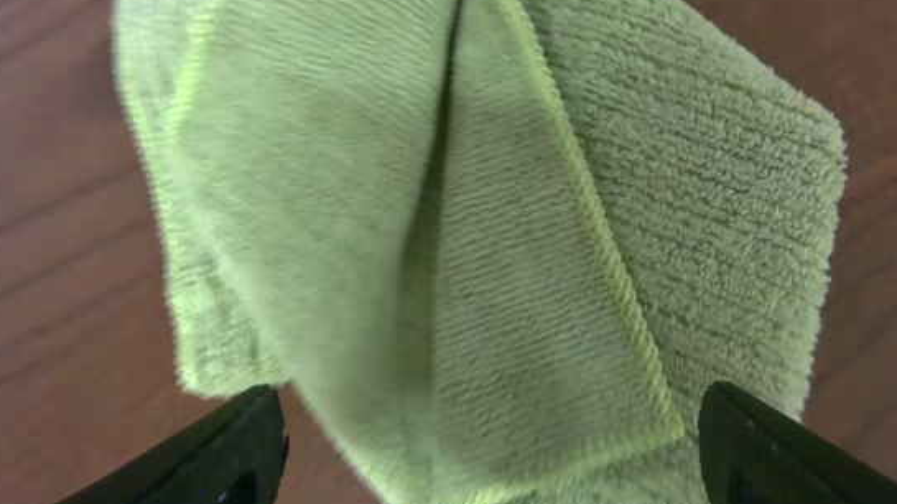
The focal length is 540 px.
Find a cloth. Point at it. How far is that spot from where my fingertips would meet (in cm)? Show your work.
Where the fingertips would meet: at (482, 426), depth ≈ 9.5 cm
Cloth: at (494, 182), depth ≈ 12.8 cm
Forward = object depth - fingertip depth = 12.8 - 9.5 = 3.3 cm
Right of the fingertips ≈ 0.3 cm
Down from the fingertips ≈ -4.6 cm
Distance = sqrt(forward^2 + right^2 + down^2) = sqrt(3.3^2 + 0.3^2 + (-4.6)^2) = 5.7 cm
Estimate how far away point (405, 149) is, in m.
0.128
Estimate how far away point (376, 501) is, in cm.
13.6
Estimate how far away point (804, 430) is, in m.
0.073
